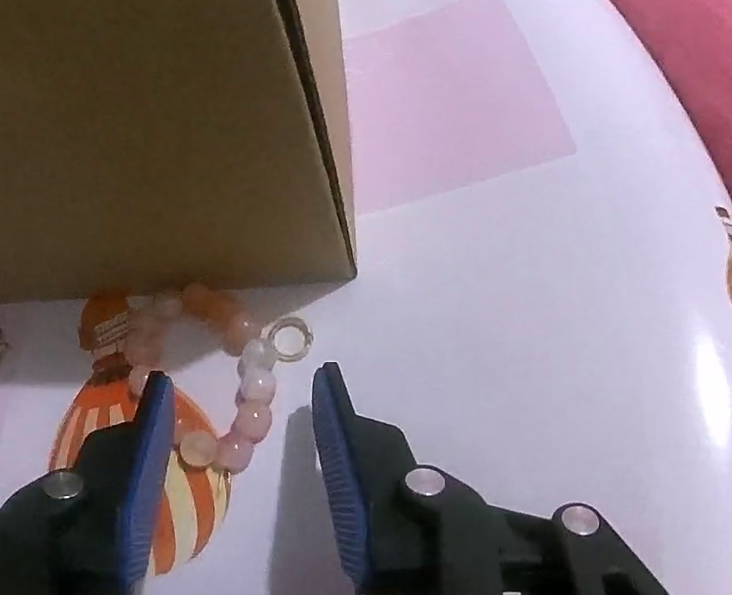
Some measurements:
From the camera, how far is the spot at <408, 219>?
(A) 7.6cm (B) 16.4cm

B

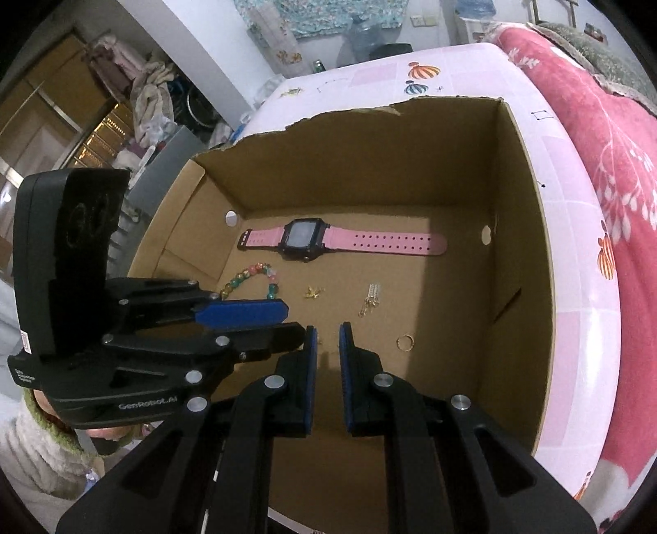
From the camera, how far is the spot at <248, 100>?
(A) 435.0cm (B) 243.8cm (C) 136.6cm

C

